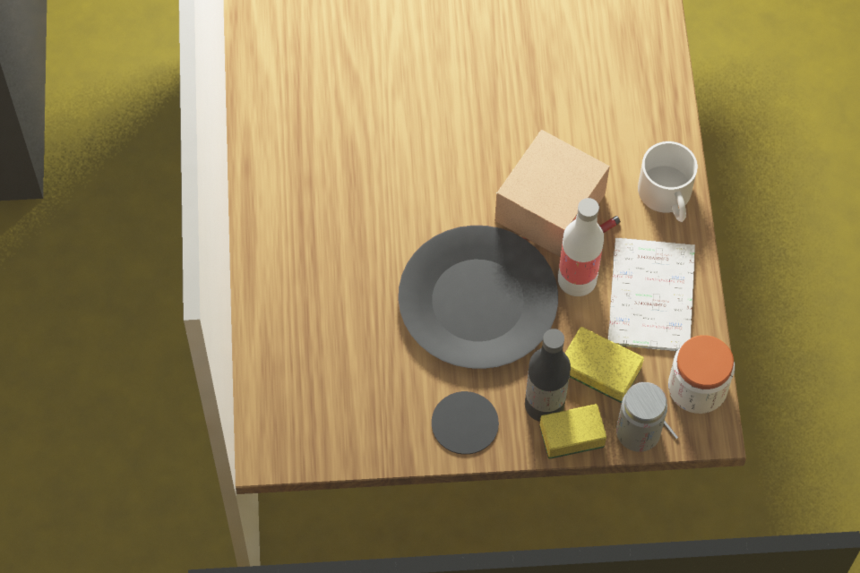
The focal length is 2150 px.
**Question:** How far into the scene is the mug near 667,178, counting from the camera? Reply in plain English.
**Answer:** The z-distance from the camera to the mug near 667,178 is 339 cm.

**Question:** Give the depth of the plate near 477,296 relative to the camera. Reply in plain English.
**Answer:** The estimated depth of the plate near 477,296 from the camera is 329 cm.

**Question:** depth of the jar near 701,374
Reply in plain English.
**Answer:** The jar near 701,374 has a depth from the camera of 313 cm.

